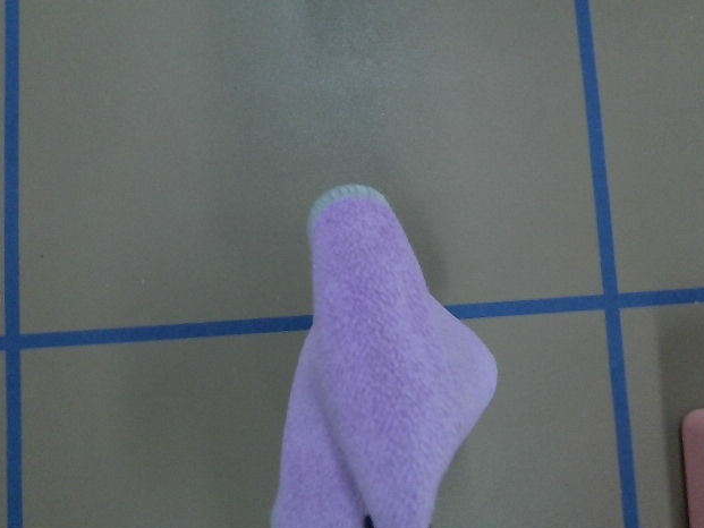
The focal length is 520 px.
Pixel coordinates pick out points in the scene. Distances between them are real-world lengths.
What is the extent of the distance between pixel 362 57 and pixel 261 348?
21.2 cm

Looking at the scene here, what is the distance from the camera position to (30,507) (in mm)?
342

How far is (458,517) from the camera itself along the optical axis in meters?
0.341

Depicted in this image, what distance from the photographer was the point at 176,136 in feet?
1.180

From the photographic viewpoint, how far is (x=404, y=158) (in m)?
0.359

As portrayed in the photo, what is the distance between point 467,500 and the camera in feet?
1.121

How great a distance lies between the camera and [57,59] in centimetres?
36.3

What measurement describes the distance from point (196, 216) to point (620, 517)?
1.126 ft

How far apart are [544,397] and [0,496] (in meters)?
0.363

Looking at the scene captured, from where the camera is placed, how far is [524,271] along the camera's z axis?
353 millimetres

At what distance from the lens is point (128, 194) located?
1.171ft

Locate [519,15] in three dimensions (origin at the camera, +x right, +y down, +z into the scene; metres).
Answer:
(0.117, -0.174, 0.365)

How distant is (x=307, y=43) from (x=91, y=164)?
0.171 meters

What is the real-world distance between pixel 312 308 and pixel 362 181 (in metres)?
0.093

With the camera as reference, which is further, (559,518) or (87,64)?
(87,64)

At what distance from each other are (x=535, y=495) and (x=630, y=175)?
22.4 cm

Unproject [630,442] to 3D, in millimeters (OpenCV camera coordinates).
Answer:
(184, 118, 345)

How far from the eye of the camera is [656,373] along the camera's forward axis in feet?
1.141

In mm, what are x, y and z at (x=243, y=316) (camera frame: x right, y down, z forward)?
(-73, 35, 351)
